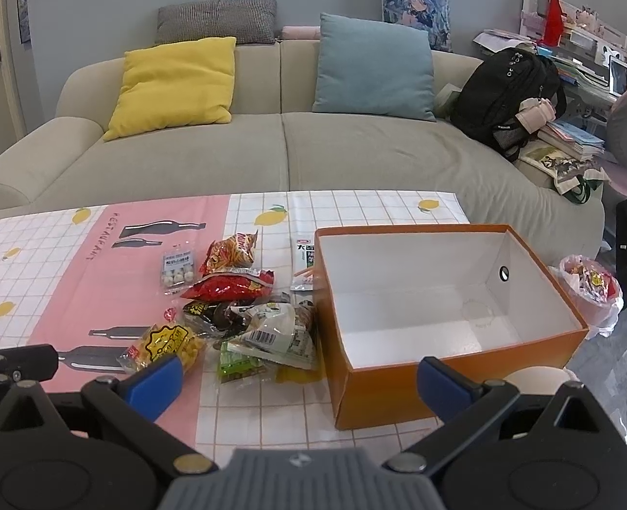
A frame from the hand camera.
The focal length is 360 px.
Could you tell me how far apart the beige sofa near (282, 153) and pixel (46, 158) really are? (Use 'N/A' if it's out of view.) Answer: Around 0.786 m.
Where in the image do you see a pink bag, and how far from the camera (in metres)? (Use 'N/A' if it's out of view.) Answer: (591, 284), 0.810 m
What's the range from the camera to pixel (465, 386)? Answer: Looks like 0.094 m.
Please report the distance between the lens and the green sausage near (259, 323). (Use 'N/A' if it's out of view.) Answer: N/A
